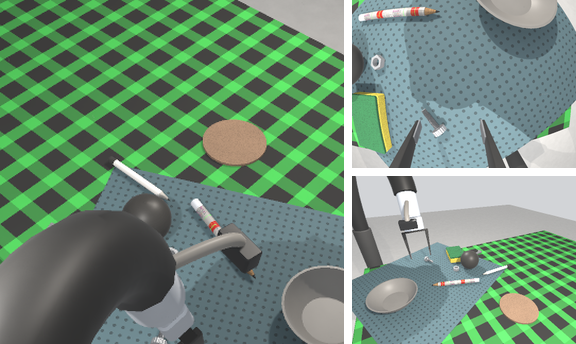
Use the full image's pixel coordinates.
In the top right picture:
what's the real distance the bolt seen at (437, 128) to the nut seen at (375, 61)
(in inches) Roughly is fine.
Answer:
approximately 5 inches
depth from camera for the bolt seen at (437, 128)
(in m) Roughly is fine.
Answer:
approximately 0.15 meters
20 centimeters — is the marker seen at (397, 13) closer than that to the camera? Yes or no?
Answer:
yes
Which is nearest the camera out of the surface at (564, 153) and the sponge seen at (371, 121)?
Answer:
the sponge seen at (371, 121)
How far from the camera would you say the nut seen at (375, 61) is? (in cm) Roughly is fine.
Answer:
approximately 16 centimeters
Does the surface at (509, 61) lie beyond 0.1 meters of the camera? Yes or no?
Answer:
yes
